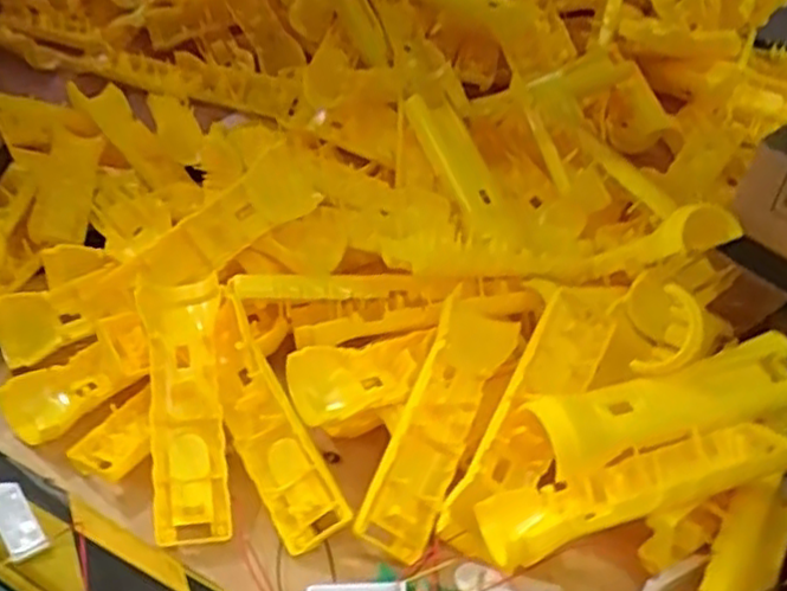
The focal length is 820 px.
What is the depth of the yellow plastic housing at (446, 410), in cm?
48.2
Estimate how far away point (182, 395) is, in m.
0.472
